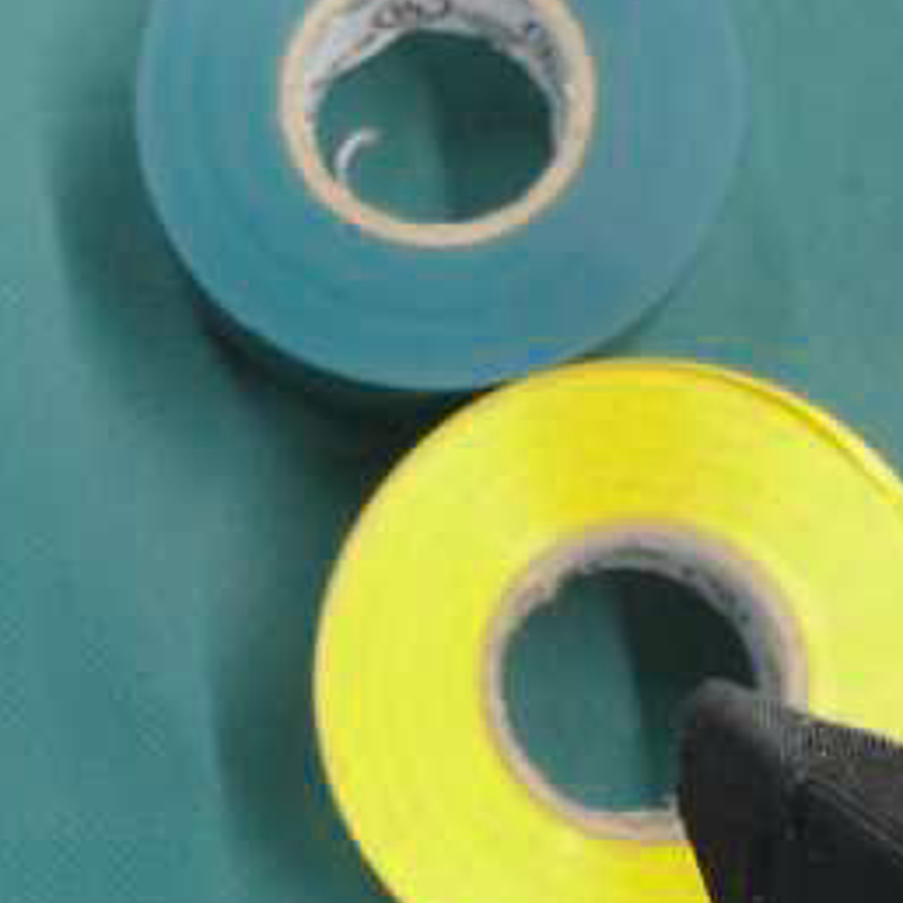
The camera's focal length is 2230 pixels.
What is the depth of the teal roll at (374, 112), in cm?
26.2
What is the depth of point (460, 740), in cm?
25.0
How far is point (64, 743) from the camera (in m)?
0.270
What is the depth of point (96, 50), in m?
0.282
